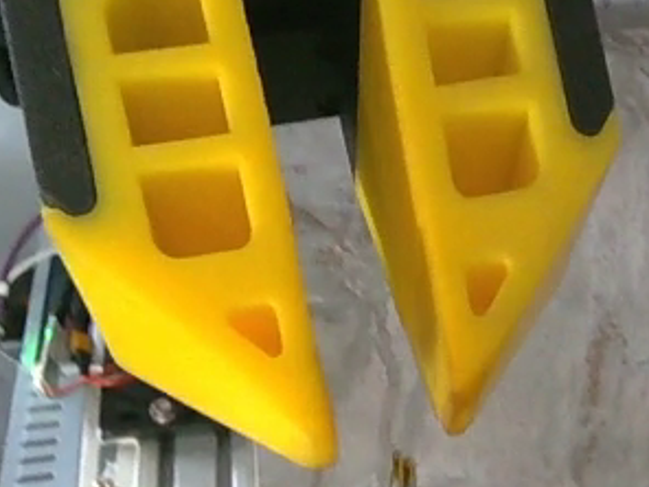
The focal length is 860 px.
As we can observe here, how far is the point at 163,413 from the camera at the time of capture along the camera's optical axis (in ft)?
1.508

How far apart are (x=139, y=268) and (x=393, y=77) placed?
1.42 inches

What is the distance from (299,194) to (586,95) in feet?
1.623

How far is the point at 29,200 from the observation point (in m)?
0.597

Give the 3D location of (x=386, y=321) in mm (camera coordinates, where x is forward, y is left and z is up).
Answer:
(513, -38, -47)

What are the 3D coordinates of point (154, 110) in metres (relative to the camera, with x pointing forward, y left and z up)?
(0.103, 0.020, 0.015)

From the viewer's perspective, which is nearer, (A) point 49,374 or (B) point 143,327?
(B) point 143,327

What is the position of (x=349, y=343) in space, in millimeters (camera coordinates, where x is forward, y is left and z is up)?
(502, -15, -59)

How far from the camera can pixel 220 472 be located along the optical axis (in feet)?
1.466

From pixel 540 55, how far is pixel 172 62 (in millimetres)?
43

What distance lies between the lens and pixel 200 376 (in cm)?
9.8

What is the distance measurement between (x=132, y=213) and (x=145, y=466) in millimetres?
382

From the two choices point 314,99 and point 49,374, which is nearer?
point 314,99

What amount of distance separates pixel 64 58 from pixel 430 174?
43mm

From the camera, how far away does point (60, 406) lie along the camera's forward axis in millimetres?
481

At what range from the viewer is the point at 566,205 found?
0.098 m

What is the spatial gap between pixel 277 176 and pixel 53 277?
1.585 ft

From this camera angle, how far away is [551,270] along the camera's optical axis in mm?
100

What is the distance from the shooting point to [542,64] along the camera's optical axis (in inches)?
4.02

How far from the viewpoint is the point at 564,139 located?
10.0 centimetres

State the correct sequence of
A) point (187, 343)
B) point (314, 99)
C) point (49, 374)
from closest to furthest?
point (187, 343)
point (314, 99)
point (49, 374)

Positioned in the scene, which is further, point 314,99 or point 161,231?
point 314,99

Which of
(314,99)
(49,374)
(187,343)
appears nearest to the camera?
(187,343)
